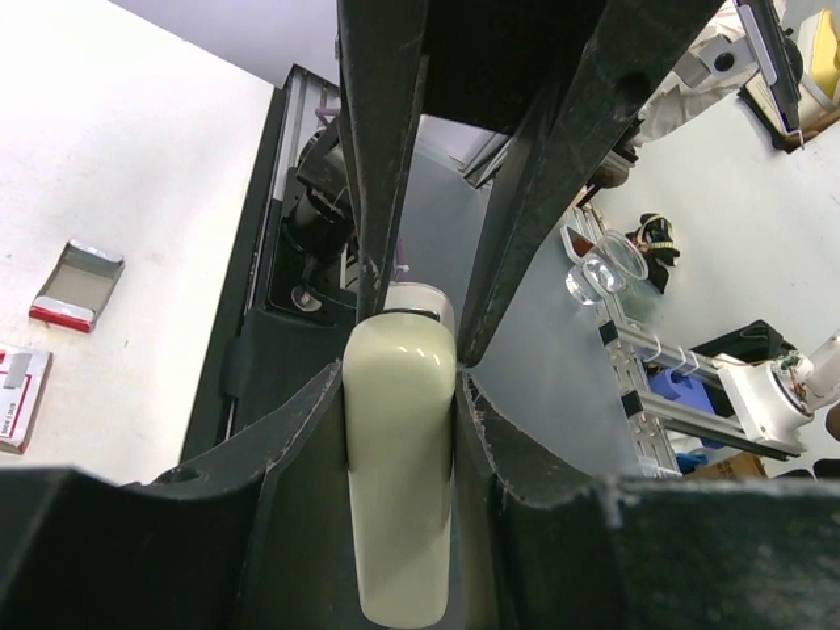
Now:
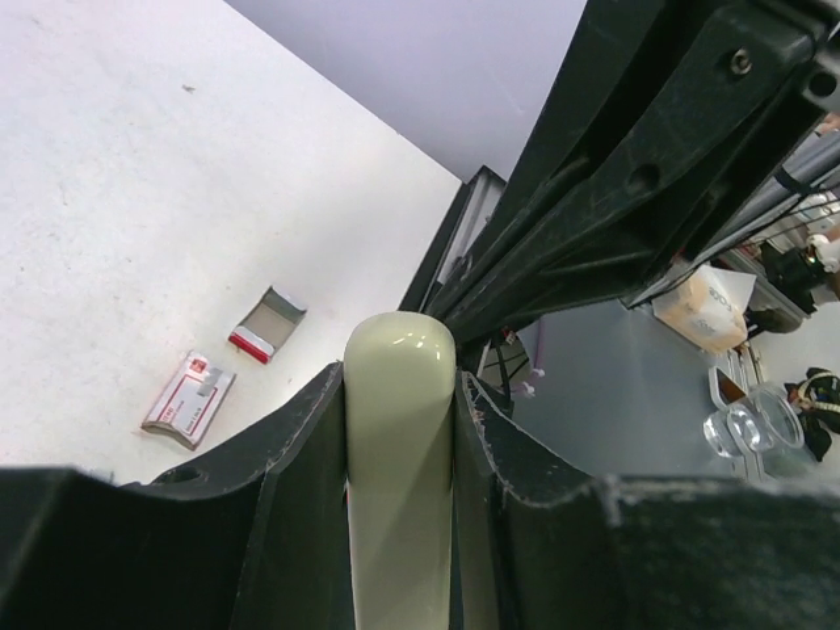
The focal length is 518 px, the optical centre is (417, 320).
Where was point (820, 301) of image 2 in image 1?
[639, 147]
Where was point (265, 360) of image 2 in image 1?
[87, 328]
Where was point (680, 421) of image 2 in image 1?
[545, 281]
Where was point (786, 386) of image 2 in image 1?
[627, 235]
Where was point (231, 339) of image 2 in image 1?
[33, 314]
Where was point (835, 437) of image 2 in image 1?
[671, 270]
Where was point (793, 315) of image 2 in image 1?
[620, 167]
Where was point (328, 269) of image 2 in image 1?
[139, 209]
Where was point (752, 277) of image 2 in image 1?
hidden
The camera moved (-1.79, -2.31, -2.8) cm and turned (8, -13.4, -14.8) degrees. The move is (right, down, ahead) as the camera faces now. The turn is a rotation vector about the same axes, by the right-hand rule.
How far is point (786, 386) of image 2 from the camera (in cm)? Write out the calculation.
Same point in image 1: (627, 235)
Lens distortion: small
With the camera's turn undone = (627, 235) rotated by (-8, 13.4, 14.8) degrees = (791, 382)
Disparity in x = 791 − 786 = 5 px, too small to triangulate
Depth by eye ≈ 234.2 cm
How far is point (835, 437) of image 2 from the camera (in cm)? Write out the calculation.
Same point in image 1: (671, 270)
Lens distortion: small
With the camera's turn undone = (671, 270) rotated by (-8, 13.4, 14.8) degrees = (841, 435)
Disparity in x = 841 − 835 = 6 px, too small to triangulate
Depth by eye ≈ 216.2 cm
